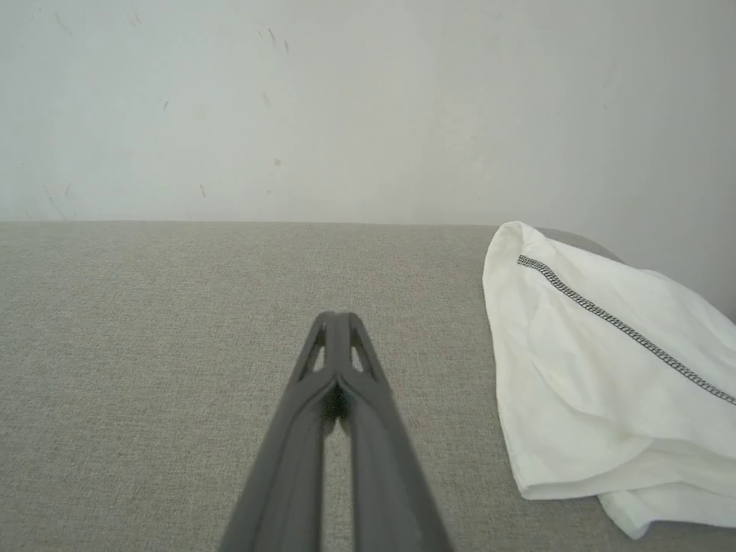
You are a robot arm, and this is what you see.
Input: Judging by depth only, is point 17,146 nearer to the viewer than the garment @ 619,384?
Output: No.
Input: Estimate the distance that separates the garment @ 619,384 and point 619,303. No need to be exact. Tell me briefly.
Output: Approximately 8 centimetres.
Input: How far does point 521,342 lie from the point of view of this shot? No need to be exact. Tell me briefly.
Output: Maybe 26 centimetres.
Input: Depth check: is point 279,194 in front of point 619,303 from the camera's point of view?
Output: No.
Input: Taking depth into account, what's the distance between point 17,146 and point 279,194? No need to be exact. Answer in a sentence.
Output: It comes to 41 centimetres.
